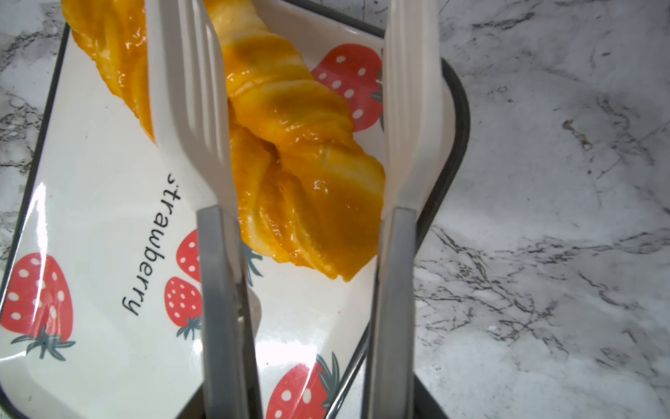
Q1. Please tell me the depth of the point at (537,247) as seen from the camera. (in mm) Number only.
A1. 165

Q2. Based on this photo, what's the distance between the point at (537,247) and the point at (139,88)? (in mm) Number only.
A2. 235

Q3. What is the Euclidean distance between the point at (17,266) and the point at (625,37)? (in mm) Number only.
A3. 417

